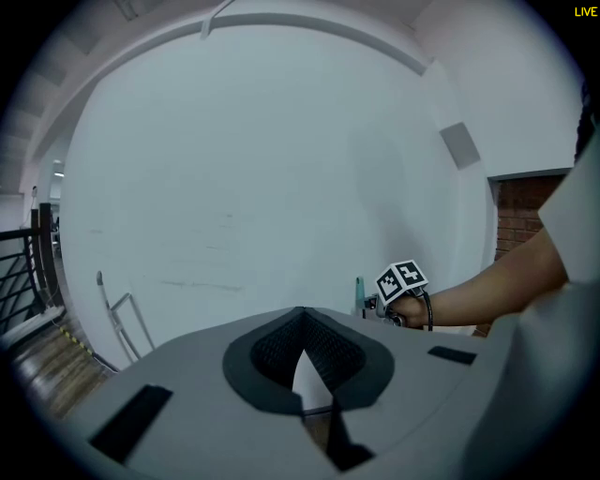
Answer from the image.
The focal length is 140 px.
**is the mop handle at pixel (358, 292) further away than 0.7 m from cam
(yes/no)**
no

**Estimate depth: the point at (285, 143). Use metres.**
0.338 m

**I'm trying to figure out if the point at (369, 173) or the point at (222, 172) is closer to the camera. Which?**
the point at (222, 172)

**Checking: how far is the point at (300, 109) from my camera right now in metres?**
0.328 m

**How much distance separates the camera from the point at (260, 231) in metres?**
0.360 m

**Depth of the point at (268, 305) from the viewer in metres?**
0.388 m

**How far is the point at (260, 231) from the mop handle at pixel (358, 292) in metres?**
0.349 m

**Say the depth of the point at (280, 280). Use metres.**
0.385 m

